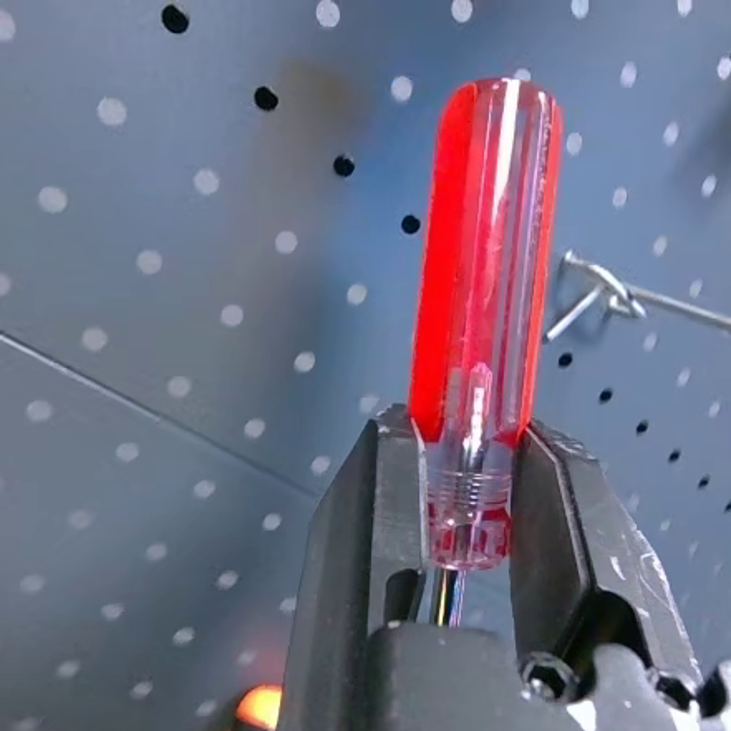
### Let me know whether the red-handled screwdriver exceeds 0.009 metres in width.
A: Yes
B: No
A: Yes

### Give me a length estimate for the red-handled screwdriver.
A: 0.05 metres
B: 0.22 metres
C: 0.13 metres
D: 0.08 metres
D: 0.08 metres

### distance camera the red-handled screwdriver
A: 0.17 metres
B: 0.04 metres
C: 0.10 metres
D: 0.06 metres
C: 0.10 metres

